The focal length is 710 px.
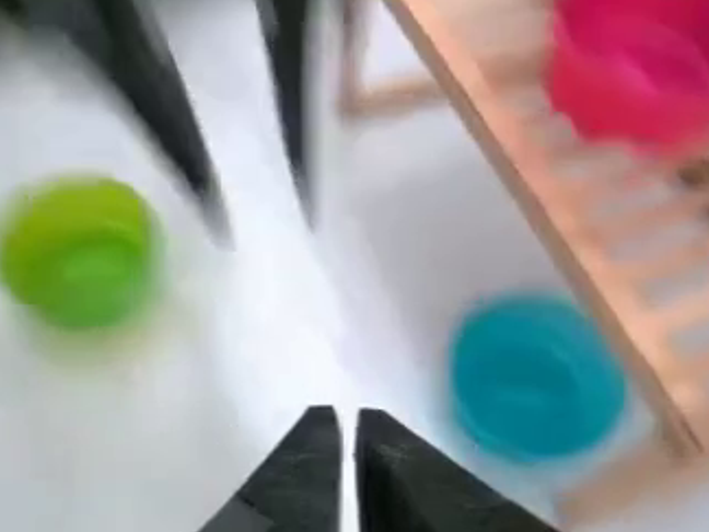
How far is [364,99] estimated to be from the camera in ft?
2.198

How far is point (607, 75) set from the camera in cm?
37.6

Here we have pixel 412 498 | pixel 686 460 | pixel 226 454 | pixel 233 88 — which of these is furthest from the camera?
pixel 233 88

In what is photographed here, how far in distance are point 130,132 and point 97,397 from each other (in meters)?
0.263

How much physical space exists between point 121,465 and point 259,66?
411mm

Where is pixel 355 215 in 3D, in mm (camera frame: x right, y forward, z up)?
(-1, 609, 42)

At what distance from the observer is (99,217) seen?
21.65 inches

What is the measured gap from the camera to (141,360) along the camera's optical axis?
51.6 cm

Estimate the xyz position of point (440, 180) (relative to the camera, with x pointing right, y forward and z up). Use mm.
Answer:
(74, 641, 74)

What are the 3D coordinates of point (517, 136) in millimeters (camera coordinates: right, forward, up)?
(90, 414, 72)

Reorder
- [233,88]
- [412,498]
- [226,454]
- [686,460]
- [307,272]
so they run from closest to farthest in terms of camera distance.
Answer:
[412,498] < [686,460] < [226,454] < [307,272] < [233,88]

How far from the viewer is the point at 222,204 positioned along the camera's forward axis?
60.4 centimetres

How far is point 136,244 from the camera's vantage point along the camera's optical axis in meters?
0.548

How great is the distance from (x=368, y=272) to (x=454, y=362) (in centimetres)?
11.0

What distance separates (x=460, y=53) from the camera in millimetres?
448

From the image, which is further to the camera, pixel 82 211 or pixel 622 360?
pixel 82 211

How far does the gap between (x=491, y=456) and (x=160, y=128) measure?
1.163 feet

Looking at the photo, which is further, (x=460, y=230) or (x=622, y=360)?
(x=460, y=230)

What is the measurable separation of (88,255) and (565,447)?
38.1cm

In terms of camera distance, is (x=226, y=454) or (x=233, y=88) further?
(x=233, y=88)

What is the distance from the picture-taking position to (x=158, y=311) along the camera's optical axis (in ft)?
1.773

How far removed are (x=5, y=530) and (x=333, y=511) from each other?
0.454 meters

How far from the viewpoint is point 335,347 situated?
538 millimetres
